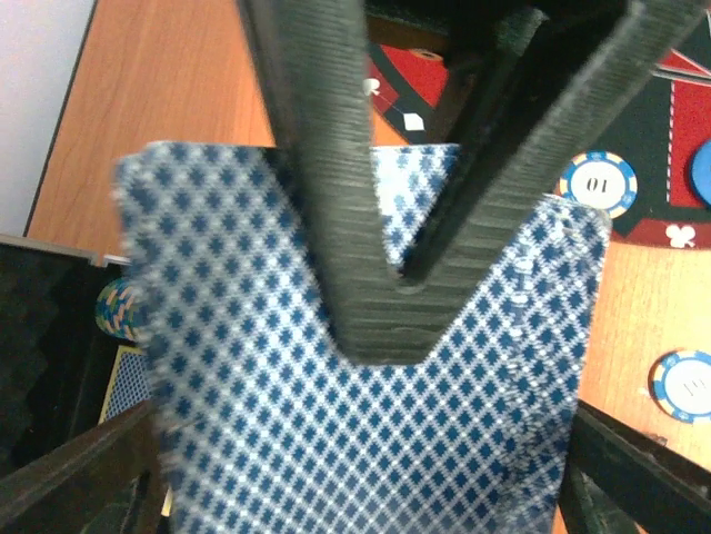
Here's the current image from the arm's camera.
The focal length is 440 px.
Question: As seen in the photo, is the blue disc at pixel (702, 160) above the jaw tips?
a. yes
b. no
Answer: a

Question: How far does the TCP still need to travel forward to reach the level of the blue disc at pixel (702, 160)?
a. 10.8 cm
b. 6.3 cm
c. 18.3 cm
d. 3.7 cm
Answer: c

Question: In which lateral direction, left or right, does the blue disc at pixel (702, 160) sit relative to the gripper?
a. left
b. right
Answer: b

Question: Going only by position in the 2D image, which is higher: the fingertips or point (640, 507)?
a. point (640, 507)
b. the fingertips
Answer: b

